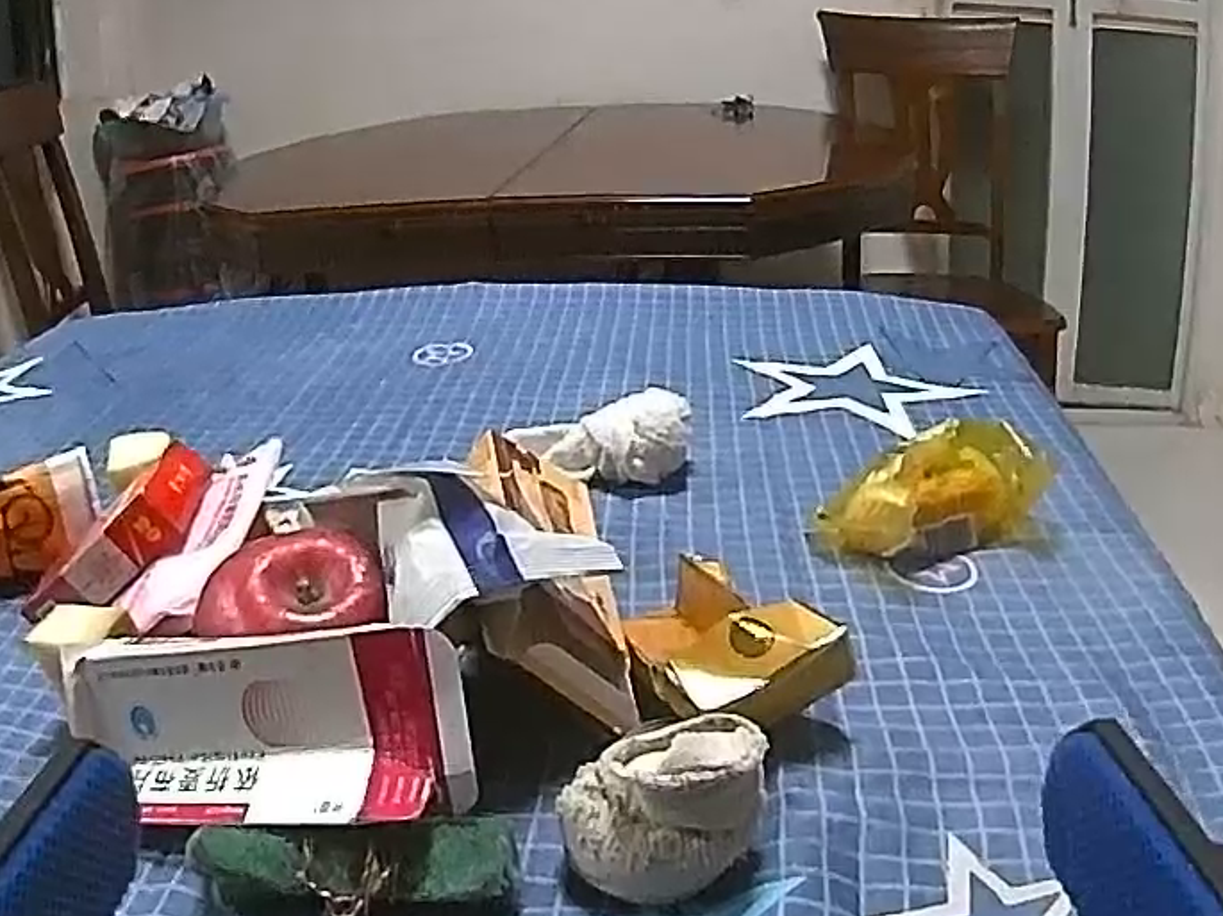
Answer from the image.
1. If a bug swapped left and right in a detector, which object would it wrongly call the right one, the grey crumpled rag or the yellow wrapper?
The grey crumpled rag
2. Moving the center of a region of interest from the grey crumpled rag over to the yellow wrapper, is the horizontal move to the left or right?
Right
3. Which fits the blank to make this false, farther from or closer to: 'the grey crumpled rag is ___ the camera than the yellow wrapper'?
Farther from
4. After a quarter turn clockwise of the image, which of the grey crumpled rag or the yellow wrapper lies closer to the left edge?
The grey crumpled rag
